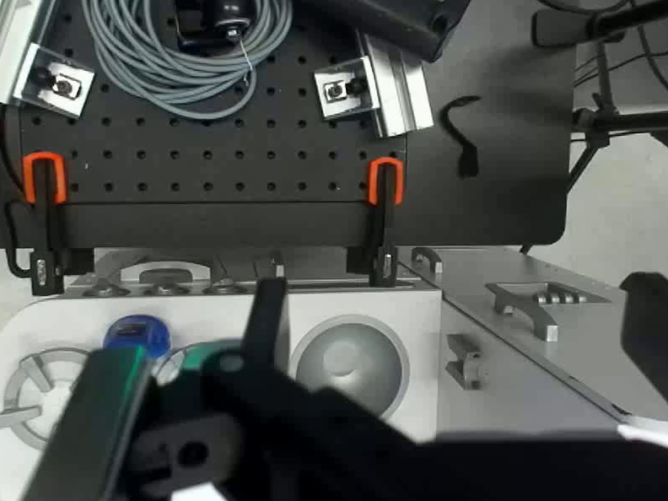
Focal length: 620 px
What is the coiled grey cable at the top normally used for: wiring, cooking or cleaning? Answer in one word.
Wiring
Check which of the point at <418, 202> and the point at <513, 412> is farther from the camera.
Given the point at <418, 202> and the point at <513, 412>, the farther one from the lens is the point at <418, 202>.
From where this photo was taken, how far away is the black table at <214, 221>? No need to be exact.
The range from the camera to the black table at <214, 221> is 70 cm.
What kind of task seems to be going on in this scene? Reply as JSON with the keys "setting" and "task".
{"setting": "toy kitchen", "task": "robot manipulation of objects"}
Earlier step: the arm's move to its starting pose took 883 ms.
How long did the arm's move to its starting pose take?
It took 883 ms
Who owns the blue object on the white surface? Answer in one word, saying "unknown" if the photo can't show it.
Unknown
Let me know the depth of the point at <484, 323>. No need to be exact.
The camera is separated from the point at <484, 323> by 69 cm.
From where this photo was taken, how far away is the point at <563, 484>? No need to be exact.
In this image, the depth of the point at <563, 484> is roughly 9 cm.
